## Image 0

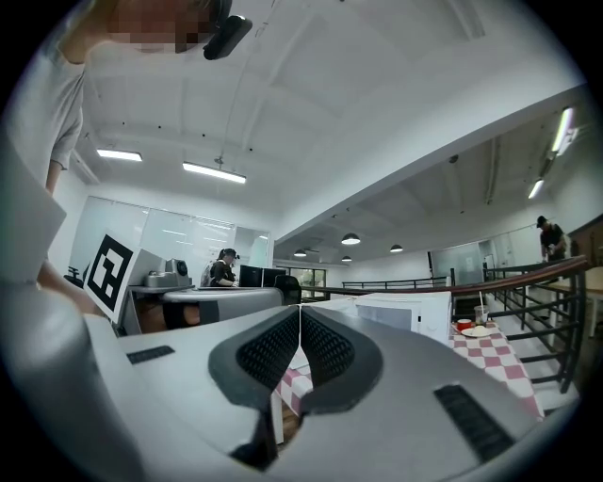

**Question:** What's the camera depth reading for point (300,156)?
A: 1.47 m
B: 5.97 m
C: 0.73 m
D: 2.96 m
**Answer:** D: 2.96 m

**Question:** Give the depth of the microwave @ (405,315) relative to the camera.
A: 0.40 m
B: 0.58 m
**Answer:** B: 0.58 m

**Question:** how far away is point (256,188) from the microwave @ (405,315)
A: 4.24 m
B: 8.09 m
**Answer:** A: 4.24 m

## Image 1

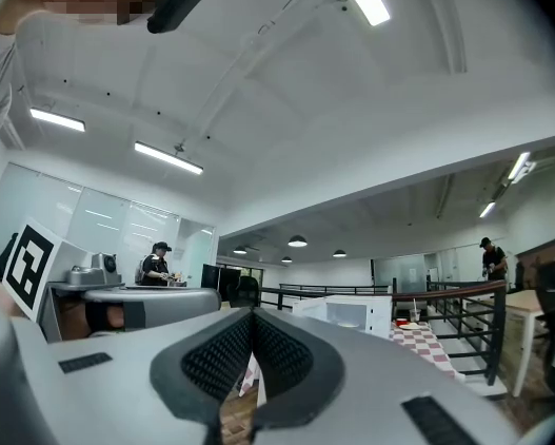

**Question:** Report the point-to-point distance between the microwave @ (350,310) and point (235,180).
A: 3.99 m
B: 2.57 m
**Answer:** A: 3.99 m

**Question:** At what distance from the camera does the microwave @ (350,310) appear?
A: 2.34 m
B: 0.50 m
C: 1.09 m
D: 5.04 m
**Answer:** C: 1.09 m

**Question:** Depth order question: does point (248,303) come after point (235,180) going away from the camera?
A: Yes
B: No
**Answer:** B: No

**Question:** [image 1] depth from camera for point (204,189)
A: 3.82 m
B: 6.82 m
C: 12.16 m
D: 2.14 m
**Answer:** A: 3.82 m

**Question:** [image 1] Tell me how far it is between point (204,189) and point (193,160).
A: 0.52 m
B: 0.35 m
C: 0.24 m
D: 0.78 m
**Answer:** D: 0.78 m

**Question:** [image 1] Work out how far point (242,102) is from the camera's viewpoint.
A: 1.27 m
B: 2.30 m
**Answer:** B: 2.30 m

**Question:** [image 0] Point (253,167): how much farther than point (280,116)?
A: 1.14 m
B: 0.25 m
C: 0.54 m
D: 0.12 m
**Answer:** A: 1.14 m

